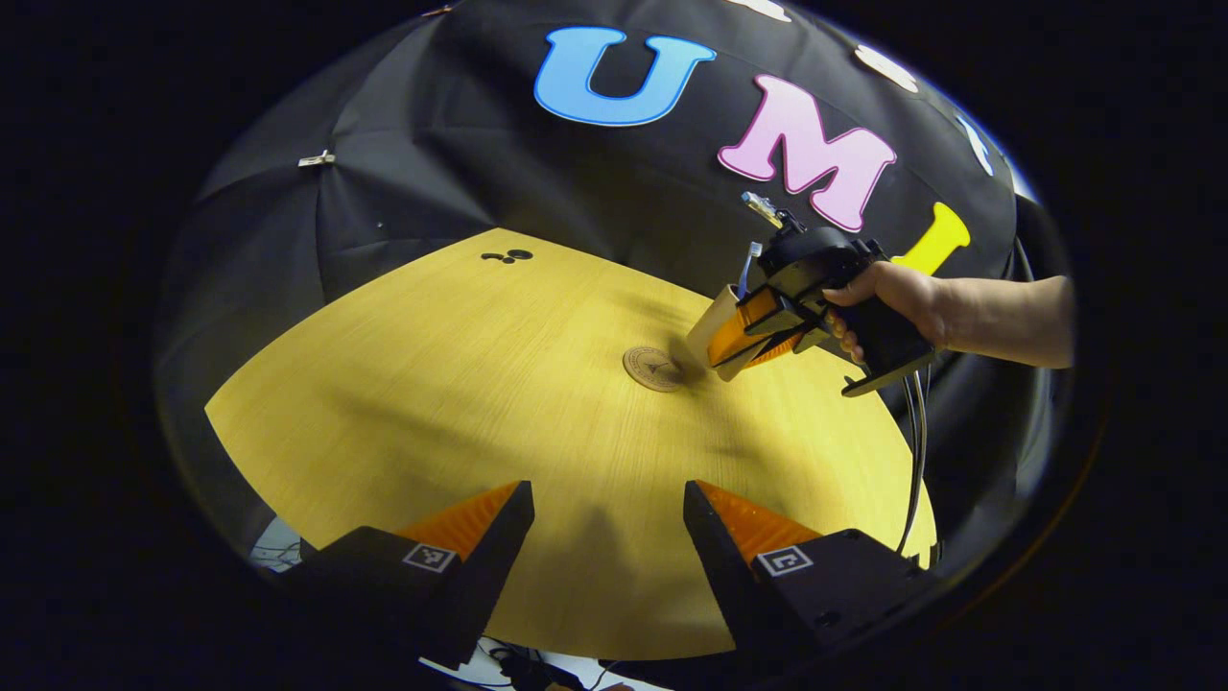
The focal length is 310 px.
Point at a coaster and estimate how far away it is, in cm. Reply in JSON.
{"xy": [654, 370], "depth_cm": 39.2}
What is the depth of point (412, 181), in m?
0.481
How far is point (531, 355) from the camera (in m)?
0.343
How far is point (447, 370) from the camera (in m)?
0.281
